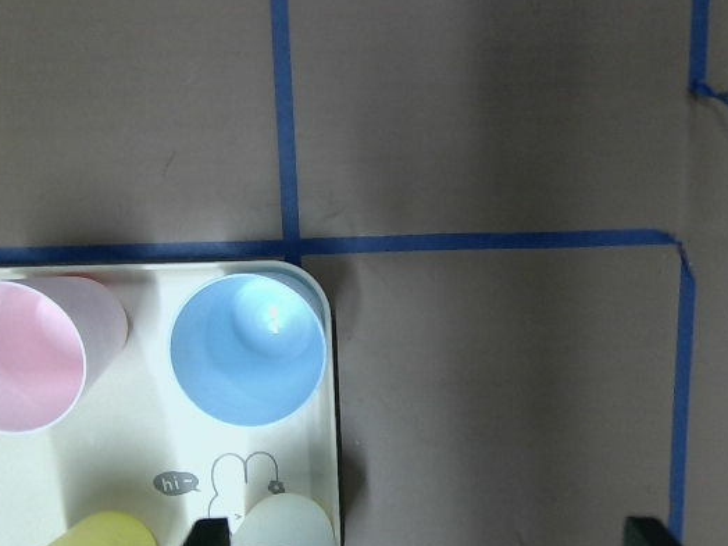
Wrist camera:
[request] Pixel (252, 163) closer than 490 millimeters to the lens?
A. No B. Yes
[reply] B. Yes
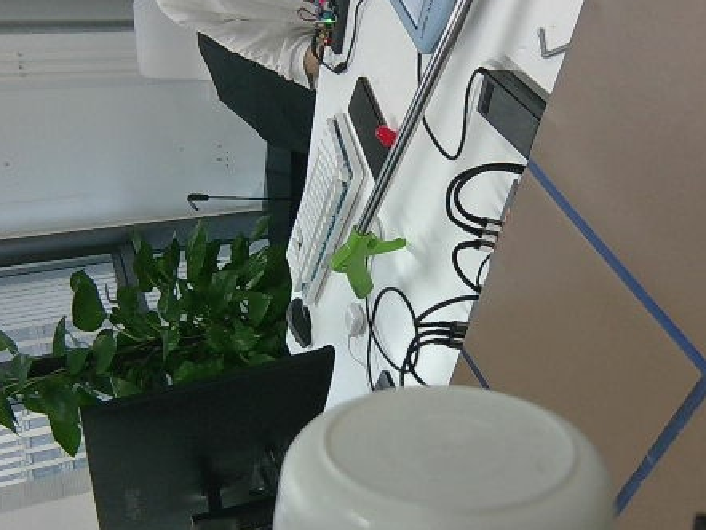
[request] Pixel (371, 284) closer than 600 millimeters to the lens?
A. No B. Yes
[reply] A. No
